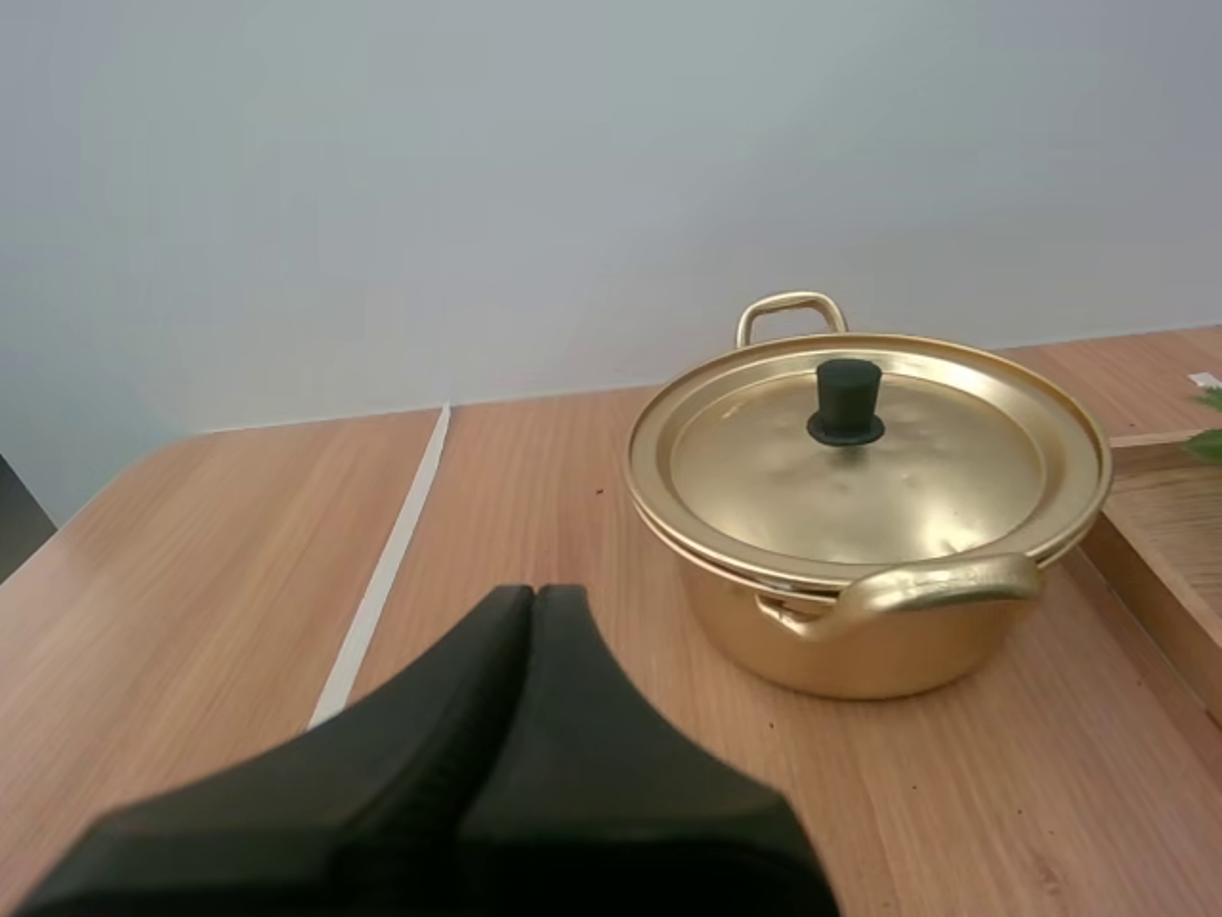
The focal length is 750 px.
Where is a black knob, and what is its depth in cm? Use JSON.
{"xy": [846, 421], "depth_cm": 26.7}
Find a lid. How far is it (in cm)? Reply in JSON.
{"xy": [808, 467], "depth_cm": 26.4}
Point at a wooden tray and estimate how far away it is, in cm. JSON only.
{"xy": [1156, 539], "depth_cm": 30.5}
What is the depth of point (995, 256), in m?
0.450
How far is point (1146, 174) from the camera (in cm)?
42.2
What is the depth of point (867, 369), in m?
0.265
